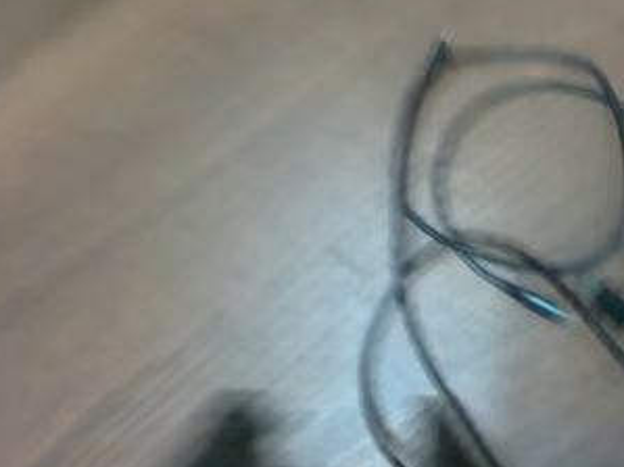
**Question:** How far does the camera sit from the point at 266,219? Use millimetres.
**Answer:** The depth is 456 mm.

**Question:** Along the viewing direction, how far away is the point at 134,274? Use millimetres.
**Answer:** Estimated at 473 mm.

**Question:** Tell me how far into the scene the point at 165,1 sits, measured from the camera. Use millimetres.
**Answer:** About 498 mm.

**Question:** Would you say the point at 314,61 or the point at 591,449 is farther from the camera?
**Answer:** The point at 314,61 lies farther out.

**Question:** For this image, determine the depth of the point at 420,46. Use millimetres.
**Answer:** Approximately 448 mm.

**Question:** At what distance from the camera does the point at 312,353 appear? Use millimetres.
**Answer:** It's 438 mm away.

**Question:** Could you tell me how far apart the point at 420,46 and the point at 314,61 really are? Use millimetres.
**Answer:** The distance is about 74 mm.

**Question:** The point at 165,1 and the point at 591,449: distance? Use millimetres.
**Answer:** I'd say 416 mm.

